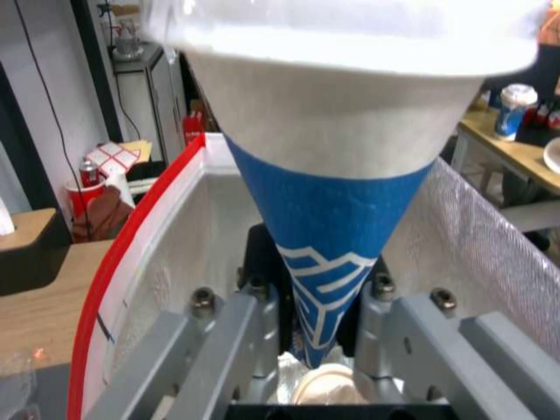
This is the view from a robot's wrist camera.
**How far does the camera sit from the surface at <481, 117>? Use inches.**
roughly 45.9 inches

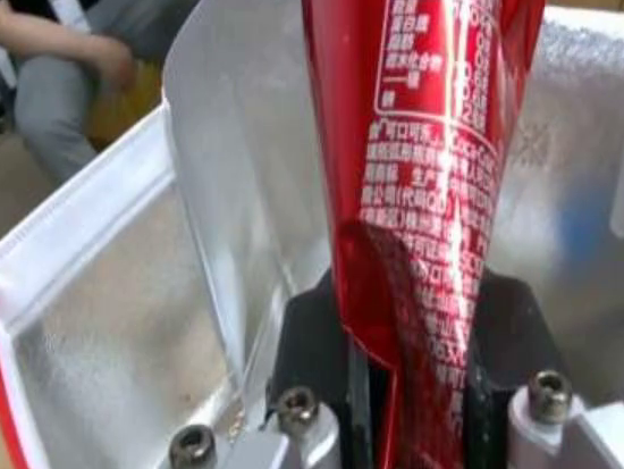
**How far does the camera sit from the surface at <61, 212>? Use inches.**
roughly 11.1 inches

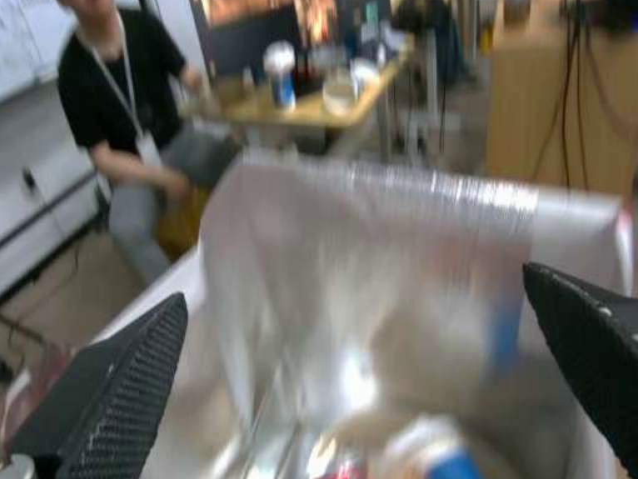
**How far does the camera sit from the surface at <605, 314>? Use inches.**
roughly 3.4 inches

